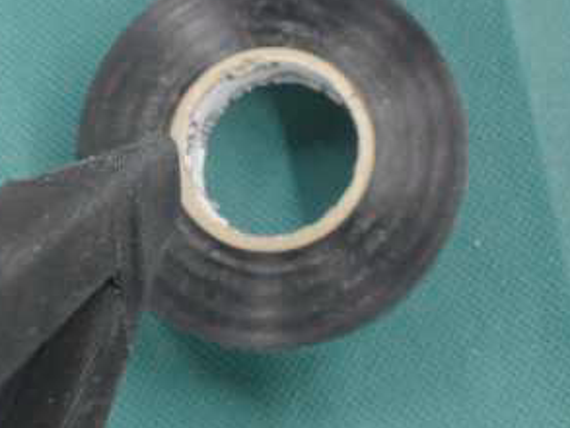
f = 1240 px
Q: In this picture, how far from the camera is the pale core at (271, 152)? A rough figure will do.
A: About 24 cm.
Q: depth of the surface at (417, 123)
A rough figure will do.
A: Somewhere near 22 cm.
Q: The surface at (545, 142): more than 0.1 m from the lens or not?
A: yes
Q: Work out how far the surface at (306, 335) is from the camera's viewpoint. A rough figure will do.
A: It's roughly 22 cm from the lens.
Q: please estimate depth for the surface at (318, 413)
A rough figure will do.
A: About 23 cm.
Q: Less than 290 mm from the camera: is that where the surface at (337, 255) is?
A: yes
